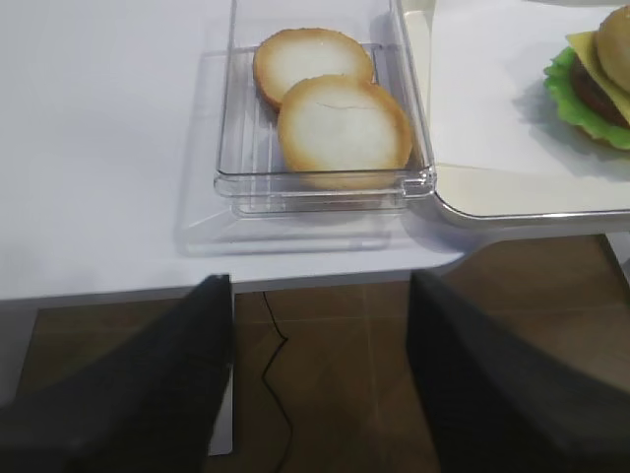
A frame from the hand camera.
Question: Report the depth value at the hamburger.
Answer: That's 0.347 meters.

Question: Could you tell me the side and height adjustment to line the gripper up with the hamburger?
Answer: Move the gripper 0.195 meters to the right and 0.030 meters up.

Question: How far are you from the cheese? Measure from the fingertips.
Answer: Around 0.331 meters to the cheese.

